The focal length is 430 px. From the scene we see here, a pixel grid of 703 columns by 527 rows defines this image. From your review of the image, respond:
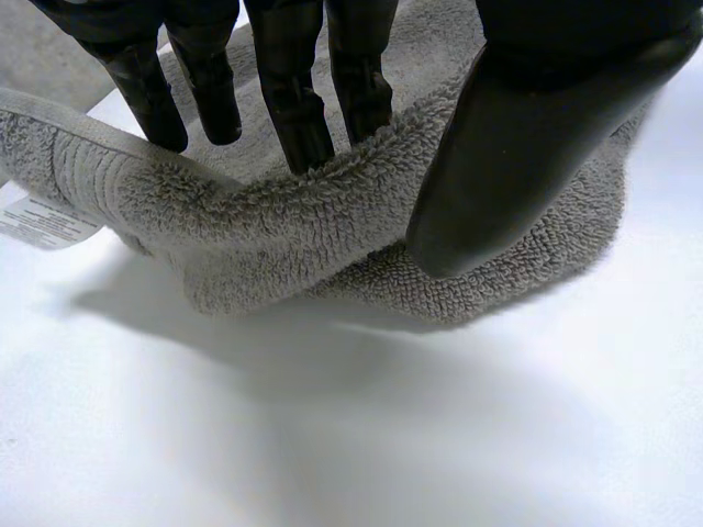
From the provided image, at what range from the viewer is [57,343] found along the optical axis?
1.017ft

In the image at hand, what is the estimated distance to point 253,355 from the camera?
0.266m

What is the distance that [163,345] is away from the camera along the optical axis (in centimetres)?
28.8

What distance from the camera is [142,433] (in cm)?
25.4

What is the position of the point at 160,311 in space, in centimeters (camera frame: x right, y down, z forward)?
(-13.7, 3.2, 30.8)

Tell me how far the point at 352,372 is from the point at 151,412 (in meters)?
0.127

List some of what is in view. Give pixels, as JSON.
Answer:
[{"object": "white care label", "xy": [38, 222]}]

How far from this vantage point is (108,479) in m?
0.244

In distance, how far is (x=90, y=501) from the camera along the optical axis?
9.45 inches

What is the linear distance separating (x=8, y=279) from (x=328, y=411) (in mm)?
328

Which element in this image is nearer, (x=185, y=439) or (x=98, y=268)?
(x=185, y=439)

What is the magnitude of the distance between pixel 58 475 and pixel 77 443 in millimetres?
19

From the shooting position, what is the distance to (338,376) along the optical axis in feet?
0.792

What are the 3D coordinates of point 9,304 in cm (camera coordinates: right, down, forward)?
(-28.2, 3.1, 35.1)

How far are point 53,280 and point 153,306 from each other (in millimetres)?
113

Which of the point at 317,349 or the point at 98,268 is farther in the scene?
the point at 98,268

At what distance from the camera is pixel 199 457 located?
0.236 metres
